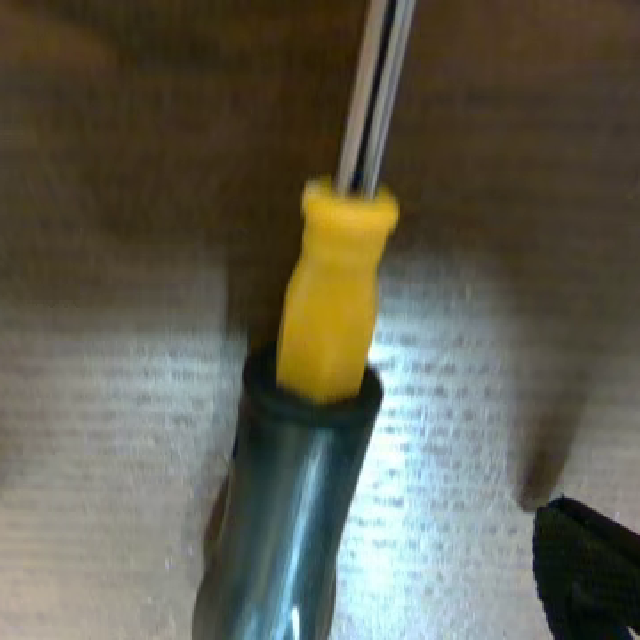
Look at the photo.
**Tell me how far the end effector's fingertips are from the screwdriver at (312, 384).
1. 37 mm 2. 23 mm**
1.

